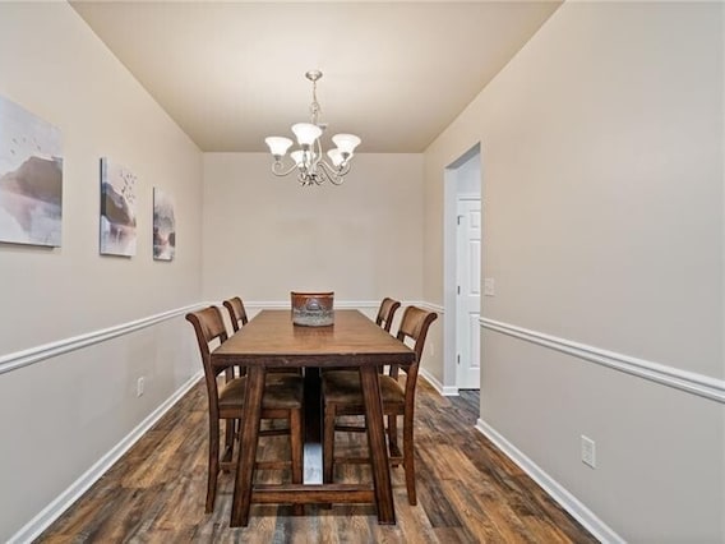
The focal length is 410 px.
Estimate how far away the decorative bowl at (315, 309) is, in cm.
243.4
